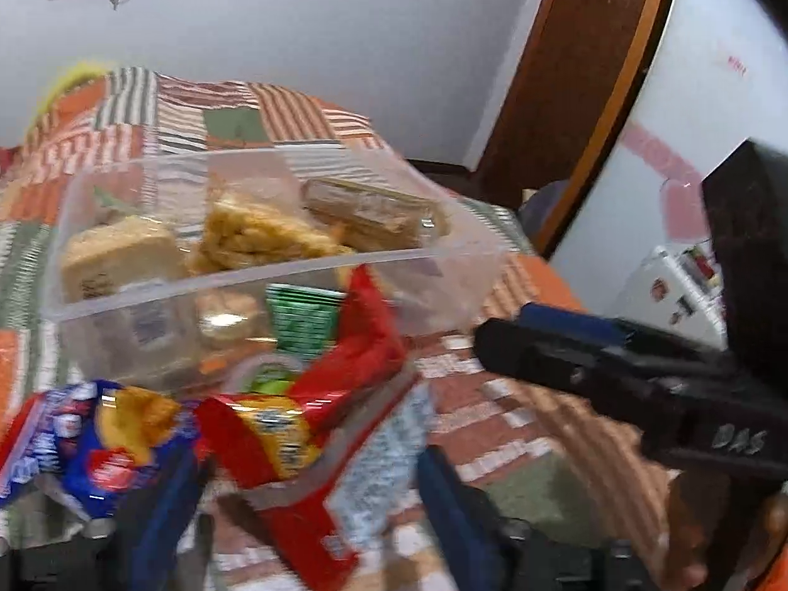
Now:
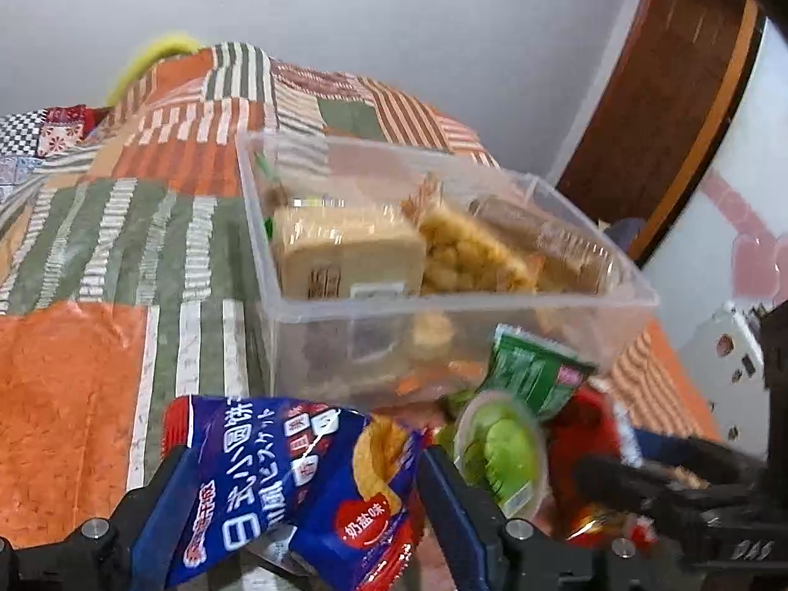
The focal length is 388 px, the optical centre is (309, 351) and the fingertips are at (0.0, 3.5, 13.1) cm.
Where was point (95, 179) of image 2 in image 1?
out of view
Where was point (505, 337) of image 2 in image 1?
[280, 296]
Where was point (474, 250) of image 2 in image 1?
[261, 232]
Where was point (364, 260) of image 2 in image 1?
[125, 263]
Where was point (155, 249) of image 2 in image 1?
[27, 280]
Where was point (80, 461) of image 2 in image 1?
out of view
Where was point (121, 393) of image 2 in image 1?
[1, 401]
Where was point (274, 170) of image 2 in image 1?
[112, 196]
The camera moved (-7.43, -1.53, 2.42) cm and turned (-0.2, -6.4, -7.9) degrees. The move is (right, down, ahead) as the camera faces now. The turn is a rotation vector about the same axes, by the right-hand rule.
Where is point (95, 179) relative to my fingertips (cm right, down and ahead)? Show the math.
Same point in image 1: out of view, so can't triangulate
Depth ≈ 24.7 cm
Right of the camera ≈ -16.8 cm
Down from the camera ≈ -13.5 cm
Offset = (right, down, depth) − fingertips = (-16.8, -13.5, 24.7) − (0.0, 3.5, 13.1) = (-16.8, -17.0, 11.6) cm
Between the fingers? no
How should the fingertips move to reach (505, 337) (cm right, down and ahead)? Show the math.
Same point in image 1: (280, 296)
Lens distortion: too large to triangulate
Depth ≈ 14.1 cm
Right of the camera ≈ 7.8 cm
Down from the camera ≈ -0.6 cm
Offset = (right, down, depth) − fingertips = (7.8, -0.6, 14.1) − (0.0, 3.5, 13.1) = (7.8, -4.1, 1.0) cm
Between the fingers? no
